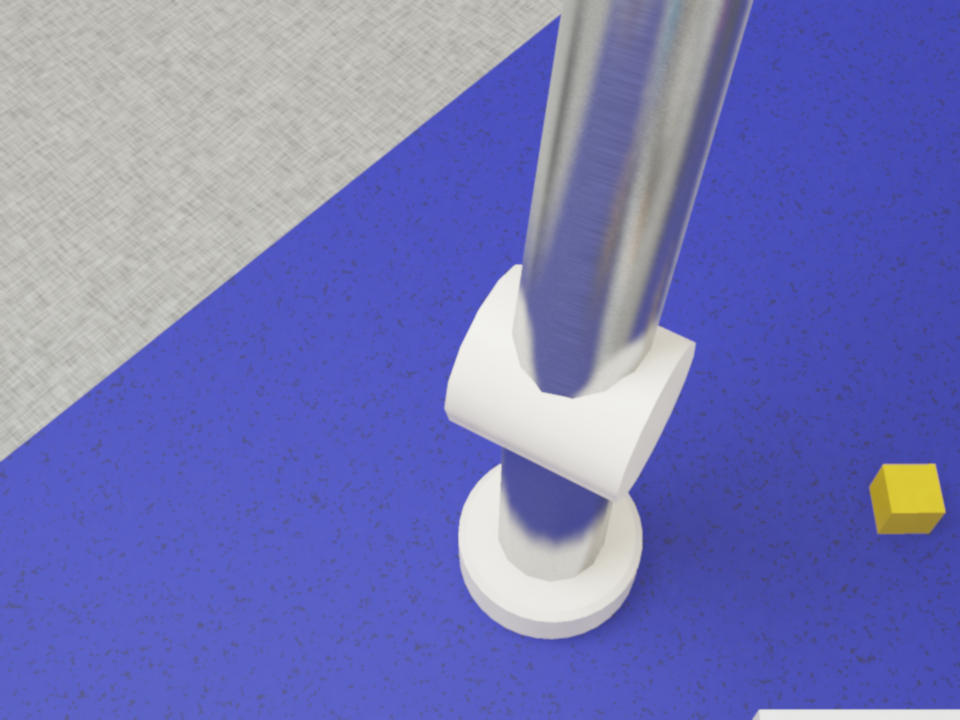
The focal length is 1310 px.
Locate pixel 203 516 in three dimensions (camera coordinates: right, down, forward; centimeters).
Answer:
(-15.6, 8.9, 74.2)

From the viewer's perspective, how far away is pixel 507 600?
681 millimetres

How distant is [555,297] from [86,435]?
0.389 meters

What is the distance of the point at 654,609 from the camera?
28.17 inches

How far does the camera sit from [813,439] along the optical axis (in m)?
0.769

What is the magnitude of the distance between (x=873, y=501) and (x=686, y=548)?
112 mm

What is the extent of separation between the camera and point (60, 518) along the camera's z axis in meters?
0.741

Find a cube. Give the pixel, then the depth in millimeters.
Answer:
(906,499), 718 millimeters

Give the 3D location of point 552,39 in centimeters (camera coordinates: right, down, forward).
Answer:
(5.1, -22.7, 92.9)

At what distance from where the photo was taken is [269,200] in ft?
6.651

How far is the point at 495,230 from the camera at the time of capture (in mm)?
844

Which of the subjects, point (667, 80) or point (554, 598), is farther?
point (554, 598)

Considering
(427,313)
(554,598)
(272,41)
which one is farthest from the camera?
(272,41)

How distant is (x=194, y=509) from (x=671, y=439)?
0.278 metres

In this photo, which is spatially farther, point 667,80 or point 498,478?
point 498,478

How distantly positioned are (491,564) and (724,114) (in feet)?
1.240

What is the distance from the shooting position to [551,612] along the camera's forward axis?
0.678 m

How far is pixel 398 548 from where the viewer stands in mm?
733
